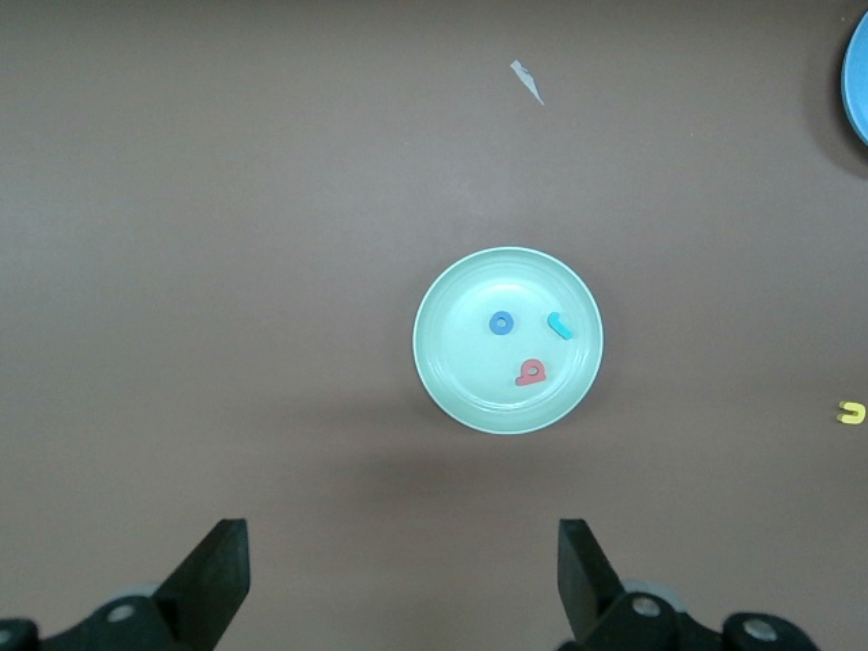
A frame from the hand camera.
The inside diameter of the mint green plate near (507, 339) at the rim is 0.185 metres.
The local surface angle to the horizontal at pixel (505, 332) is 4°.
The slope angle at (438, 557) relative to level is 0°.
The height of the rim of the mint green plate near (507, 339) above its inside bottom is 0.020 metres.
